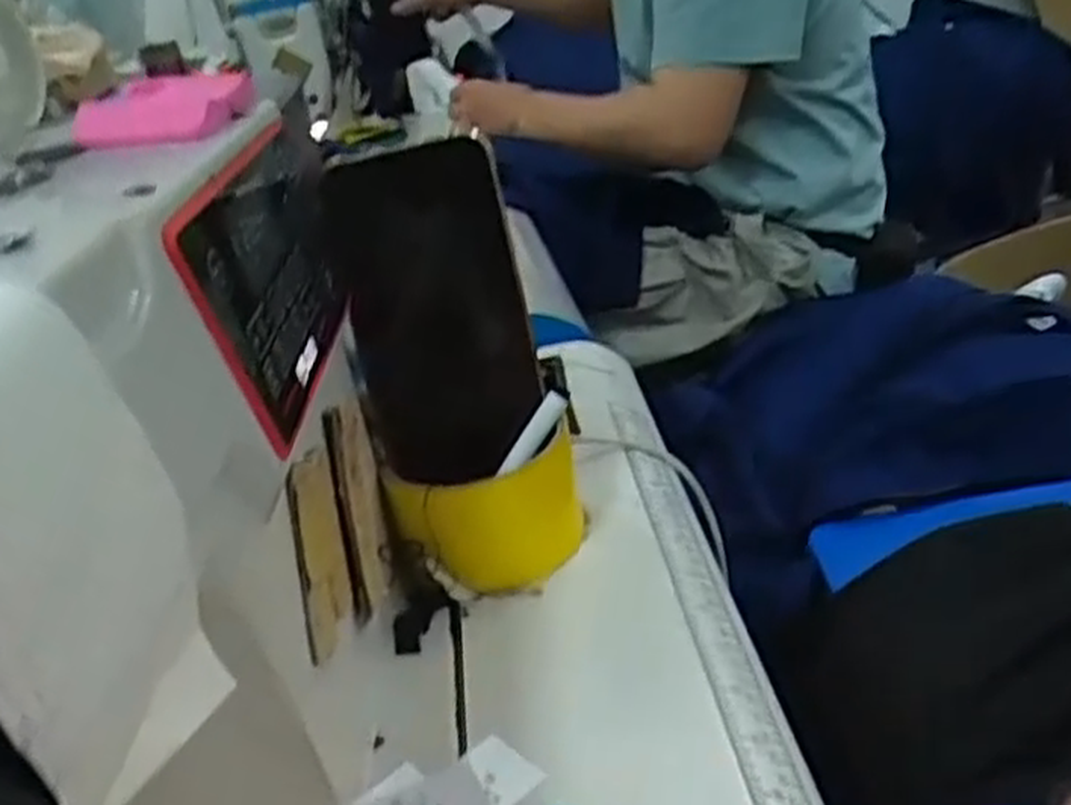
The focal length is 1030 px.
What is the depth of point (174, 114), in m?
0.338
